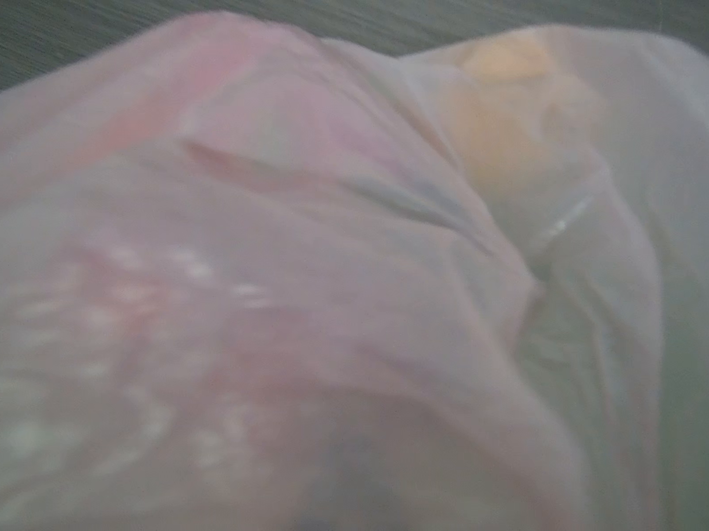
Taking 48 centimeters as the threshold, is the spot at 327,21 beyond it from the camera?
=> No.
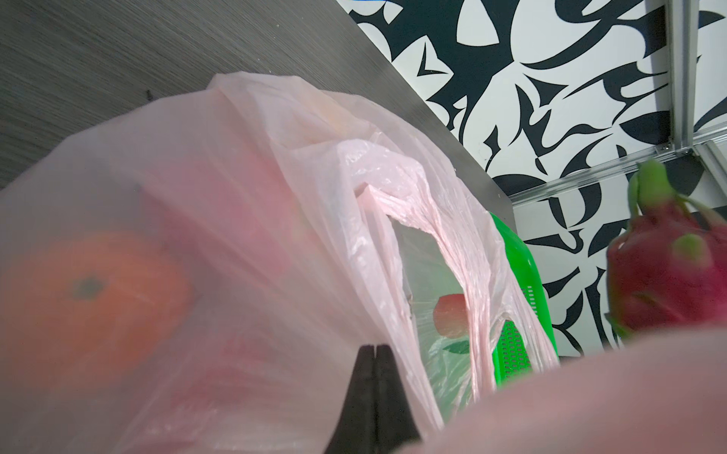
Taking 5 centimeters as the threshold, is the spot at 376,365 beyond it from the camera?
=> Yes.
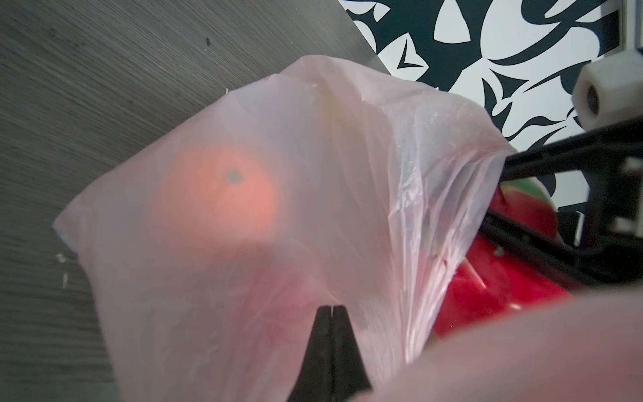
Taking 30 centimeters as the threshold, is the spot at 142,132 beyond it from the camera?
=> No.
